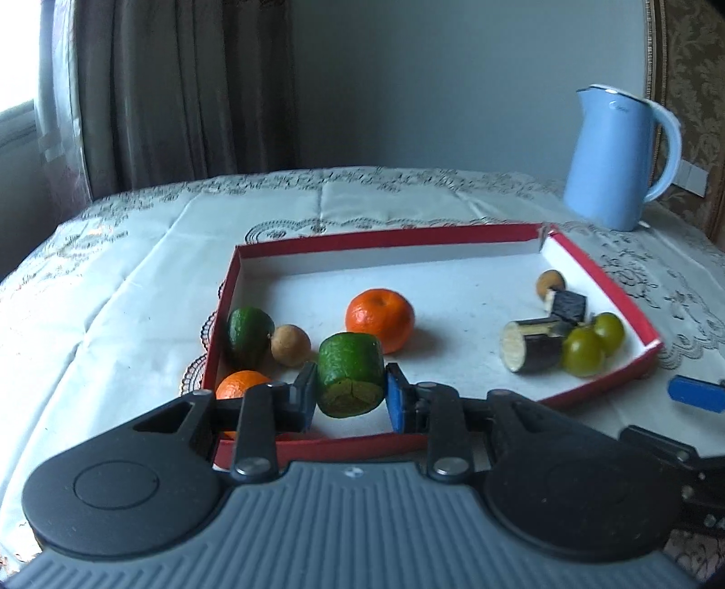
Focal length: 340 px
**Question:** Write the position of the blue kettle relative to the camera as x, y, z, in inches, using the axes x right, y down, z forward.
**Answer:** (15.6, -6.1, 15.8)

